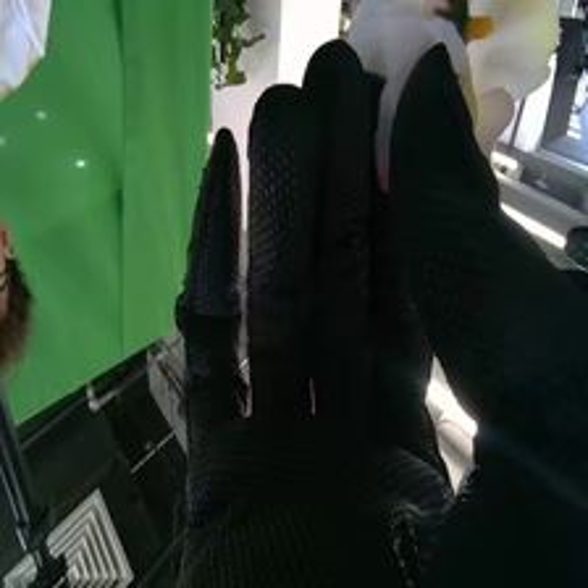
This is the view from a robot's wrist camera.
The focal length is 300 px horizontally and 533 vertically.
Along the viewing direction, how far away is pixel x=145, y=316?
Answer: I'd estimate 1036 millimetres.
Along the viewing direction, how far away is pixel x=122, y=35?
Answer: I'd estimate 823 millimetres.
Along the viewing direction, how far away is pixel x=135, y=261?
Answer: I'd estimate 972 millimetres.
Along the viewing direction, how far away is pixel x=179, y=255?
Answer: I'd estimate 1079 millimetres.
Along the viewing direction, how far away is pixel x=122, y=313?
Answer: I'd estimate 980 millimetres.
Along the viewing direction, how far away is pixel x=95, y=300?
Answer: I'd estimate 921 millimetres.
